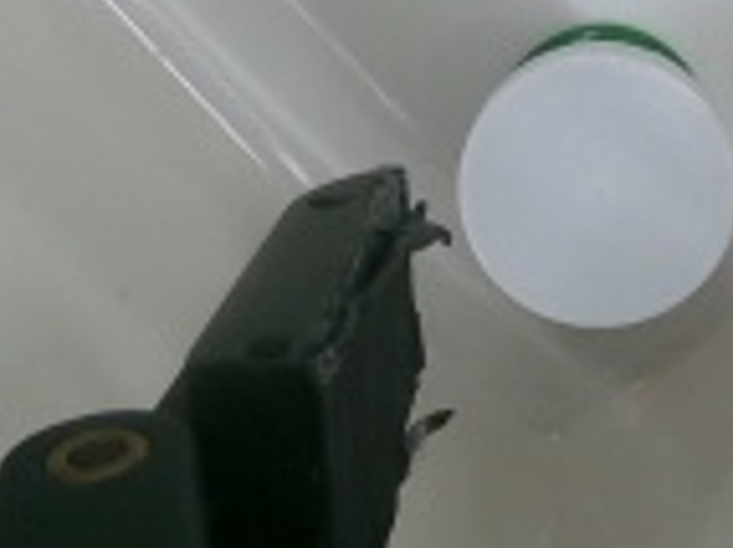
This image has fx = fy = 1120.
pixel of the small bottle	x=602, y=186
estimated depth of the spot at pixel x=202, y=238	20 cm
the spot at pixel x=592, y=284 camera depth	16 cm
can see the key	No
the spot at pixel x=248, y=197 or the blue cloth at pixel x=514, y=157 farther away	Not in frame
